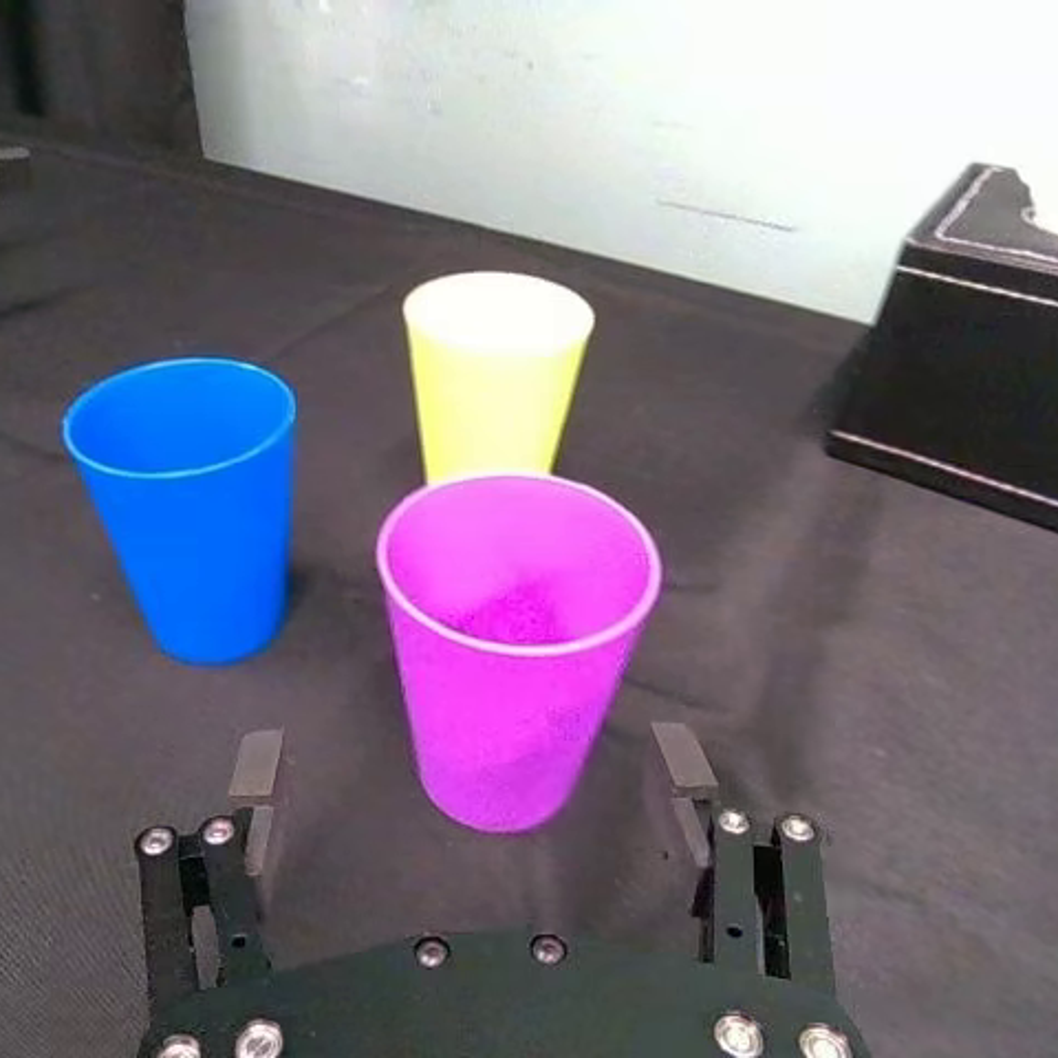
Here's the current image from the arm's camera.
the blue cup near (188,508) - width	0.05 metres.
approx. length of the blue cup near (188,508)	0.09 metres.
